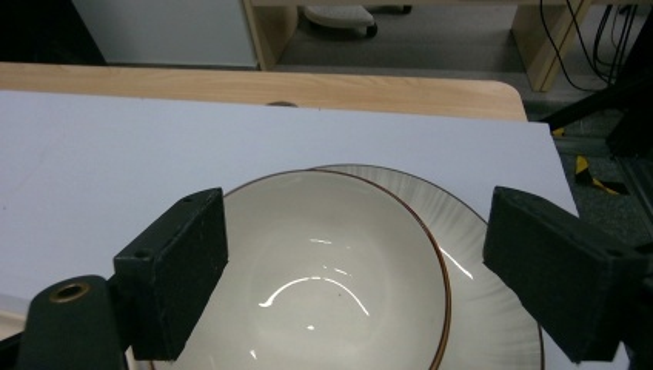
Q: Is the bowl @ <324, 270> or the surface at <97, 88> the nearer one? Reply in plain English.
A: Looking at the bowl @ <324, 270> and the surface at <97, 88>, what sits nearer the lens is the bowl @ <324, 270>.
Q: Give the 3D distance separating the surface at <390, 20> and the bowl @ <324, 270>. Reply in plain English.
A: The 3D distance between the surface at <390, 20> and the bowl @ <324, 270> comes to 1.864 meters.
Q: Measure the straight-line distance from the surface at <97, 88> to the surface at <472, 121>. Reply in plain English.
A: Going straight from the surface at <97, 88> to the surface at <472, 121> covers 0.448 meters.
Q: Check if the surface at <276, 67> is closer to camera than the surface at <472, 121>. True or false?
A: false
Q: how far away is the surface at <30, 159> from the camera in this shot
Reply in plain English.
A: The z-distance from the camera to the surface at <30, 159> is 0.309 meters.
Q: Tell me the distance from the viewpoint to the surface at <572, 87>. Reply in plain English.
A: Seen from the camera, the surface at <572, 87> lies at a depth of 1.236 meters.
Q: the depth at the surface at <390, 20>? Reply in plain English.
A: The depth of the surface at <390, 20> is 1.770 meters.
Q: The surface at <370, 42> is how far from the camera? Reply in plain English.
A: From where the picture was taken, the surface at <370, 42> is about 1.625 meters away.
